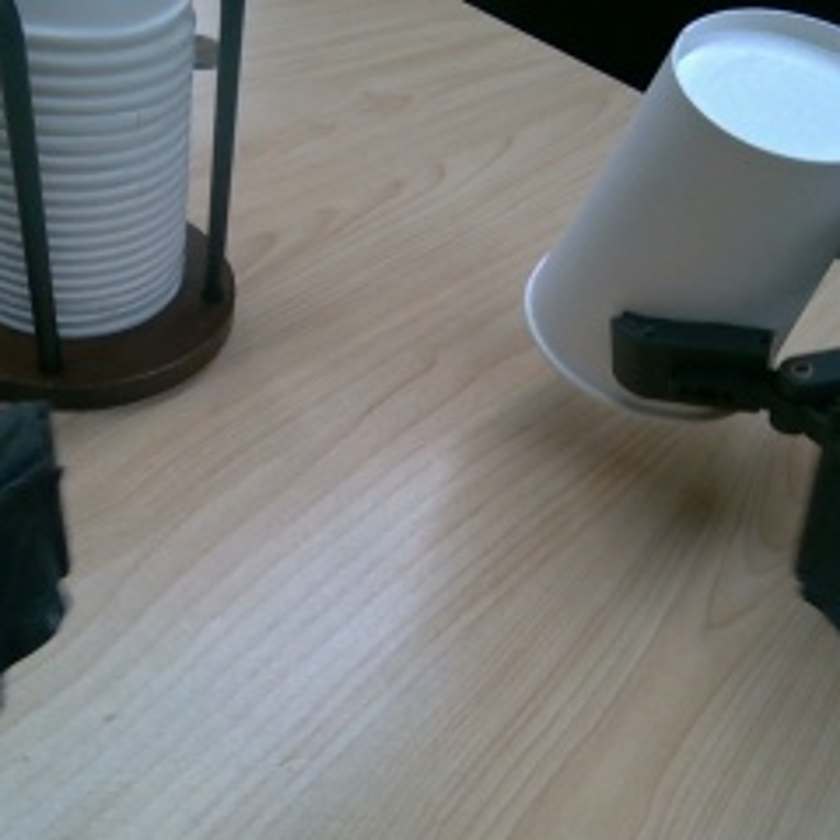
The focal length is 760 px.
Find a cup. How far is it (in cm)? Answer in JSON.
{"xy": [768, 131], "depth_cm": 17.4}
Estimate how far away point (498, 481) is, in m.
0.252
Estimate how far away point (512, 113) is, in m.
0.454
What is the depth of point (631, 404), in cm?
22.2
